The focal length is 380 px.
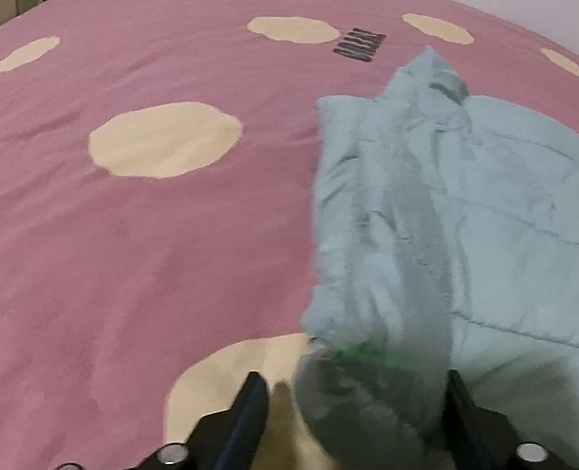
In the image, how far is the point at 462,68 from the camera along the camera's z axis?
0.377 meters

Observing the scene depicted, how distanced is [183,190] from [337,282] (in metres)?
0.120

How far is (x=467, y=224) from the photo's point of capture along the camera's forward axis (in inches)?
5.63

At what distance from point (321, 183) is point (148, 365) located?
0.109 m

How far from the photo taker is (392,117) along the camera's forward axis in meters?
0.185

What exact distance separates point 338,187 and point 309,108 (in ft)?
0.436

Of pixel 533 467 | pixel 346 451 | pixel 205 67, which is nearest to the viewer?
pixel 533 467

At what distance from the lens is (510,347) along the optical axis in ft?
0.369

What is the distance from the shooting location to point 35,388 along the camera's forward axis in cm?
12.4

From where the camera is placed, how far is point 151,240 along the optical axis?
0.590 ft

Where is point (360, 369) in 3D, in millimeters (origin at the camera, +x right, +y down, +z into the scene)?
(18, 35, 92)

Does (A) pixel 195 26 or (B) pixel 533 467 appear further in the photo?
(A) pixel 195 26

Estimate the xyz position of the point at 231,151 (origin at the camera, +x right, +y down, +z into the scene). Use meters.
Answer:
(-0.037, -0.052, 0.230)

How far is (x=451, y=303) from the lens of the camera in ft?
0.400

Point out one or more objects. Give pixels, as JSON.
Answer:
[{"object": "pale blue quilted puffer jacket", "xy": [568, 271]}]

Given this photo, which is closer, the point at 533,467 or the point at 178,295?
the point at 533,467

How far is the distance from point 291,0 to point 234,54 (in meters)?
0.237

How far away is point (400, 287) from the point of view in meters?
0.110
